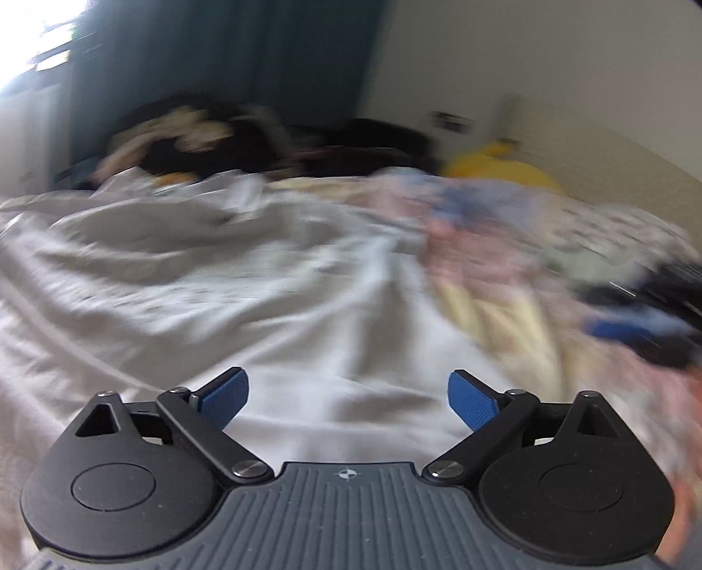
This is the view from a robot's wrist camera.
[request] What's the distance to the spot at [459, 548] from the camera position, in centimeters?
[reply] Looks like 4.0 centimeters.
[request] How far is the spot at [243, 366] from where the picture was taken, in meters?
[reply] 0.209 meters from the camera.
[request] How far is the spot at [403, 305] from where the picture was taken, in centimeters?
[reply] Roughly 34.2 centimeters from the viewpoint.
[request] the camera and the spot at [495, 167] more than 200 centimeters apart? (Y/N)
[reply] N
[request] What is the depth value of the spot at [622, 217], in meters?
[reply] That's 0.573 meters.
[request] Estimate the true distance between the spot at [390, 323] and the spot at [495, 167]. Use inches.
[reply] Looks like 35.2 inches.
